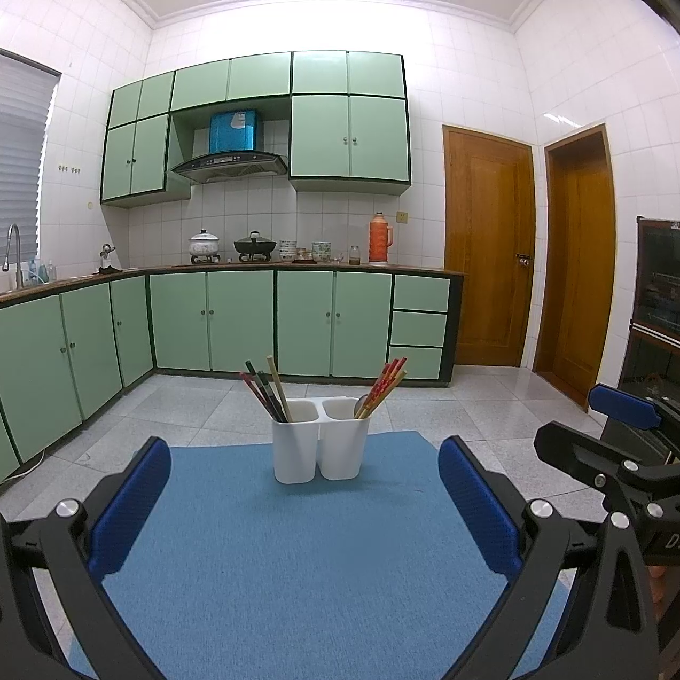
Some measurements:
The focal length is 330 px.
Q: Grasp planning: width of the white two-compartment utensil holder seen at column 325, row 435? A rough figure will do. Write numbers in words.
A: fourteen centimetres
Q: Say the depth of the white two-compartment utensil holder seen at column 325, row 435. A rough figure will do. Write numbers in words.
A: forty-seven centimetres
